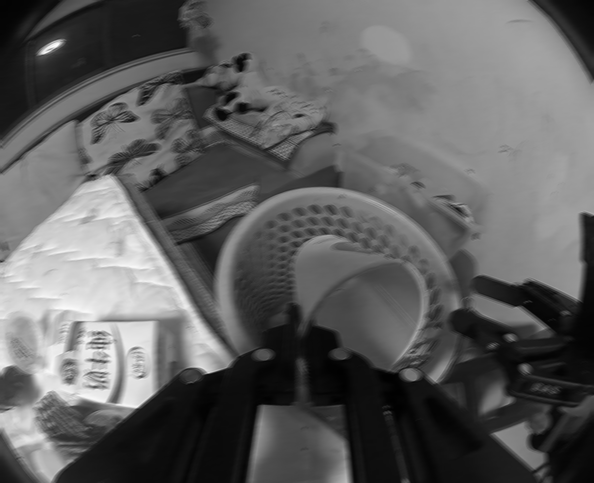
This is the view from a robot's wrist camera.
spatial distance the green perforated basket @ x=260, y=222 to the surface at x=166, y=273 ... 117 millimeters
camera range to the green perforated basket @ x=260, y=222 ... 253 millimeters
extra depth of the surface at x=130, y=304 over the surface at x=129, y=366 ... 71 millimeters
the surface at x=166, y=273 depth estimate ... 208 millimeters
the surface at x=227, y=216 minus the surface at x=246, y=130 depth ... -229 millimeters
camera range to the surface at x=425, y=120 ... 582 millimeters
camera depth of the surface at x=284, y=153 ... 802 millimeters
